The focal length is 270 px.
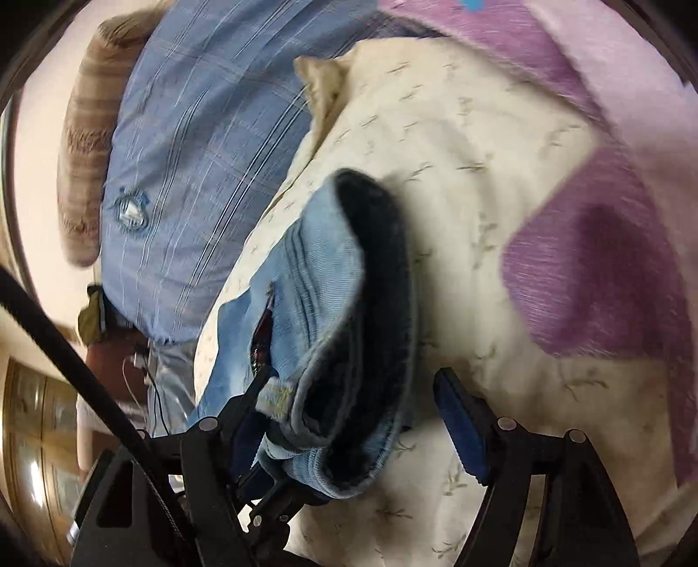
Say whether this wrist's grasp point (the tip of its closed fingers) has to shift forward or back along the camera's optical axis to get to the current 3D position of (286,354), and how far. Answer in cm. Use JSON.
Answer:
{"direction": "forward", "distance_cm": 3.2}

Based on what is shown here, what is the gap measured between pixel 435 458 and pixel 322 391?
6.7 centimetres

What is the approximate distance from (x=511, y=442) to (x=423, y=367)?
6.6 centimetres

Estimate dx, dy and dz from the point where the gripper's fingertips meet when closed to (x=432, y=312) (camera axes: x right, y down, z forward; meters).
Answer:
(0.038, -0.029, 0.001)

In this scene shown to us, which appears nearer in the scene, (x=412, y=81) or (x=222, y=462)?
(x=222, y=462)

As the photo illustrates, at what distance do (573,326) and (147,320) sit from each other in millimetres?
970

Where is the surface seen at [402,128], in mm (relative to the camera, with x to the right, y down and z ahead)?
(38, -133, 179)

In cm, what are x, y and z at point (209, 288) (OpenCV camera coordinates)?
(-34.2, -2.0, 57.1)

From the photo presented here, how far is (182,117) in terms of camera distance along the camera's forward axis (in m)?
0.289

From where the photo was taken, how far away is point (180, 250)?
50.3 centimetres

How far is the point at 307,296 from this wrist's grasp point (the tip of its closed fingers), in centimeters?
5.1

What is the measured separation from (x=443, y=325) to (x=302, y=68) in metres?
0.287

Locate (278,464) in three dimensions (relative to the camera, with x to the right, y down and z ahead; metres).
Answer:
(-0.040, 0.087, 0.117)

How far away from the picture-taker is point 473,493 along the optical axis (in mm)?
88

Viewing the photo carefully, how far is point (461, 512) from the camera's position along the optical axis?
0.293 ft

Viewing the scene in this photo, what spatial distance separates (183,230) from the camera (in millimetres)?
469

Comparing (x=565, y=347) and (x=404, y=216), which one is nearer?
(x=565, y=347)

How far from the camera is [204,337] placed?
0.553m

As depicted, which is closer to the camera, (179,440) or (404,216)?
(179,440)

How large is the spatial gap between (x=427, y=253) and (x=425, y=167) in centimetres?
5.9

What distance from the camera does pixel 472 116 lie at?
0.126 meters

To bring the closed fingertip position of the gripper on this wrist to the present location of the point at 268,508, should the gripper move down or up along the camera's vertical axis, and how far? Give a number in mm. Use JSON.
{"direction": "down", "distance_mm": 73}

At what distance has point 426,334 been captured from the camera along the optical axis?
129 millimetres

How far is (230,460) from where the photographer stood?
0.062 meters

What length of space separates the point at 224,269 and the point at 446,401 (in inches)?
21.51

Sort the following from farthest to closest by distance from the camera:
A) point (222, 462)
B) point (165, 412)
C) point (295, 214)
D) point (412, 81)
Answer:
1. point (165, 412)
2. point (295, 214)
3. point (412, 81)
4. point (222, 462)

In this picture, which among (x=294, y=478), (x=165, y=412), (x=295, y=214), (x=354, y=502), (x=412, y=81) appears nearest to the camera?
(x=294, y=478)
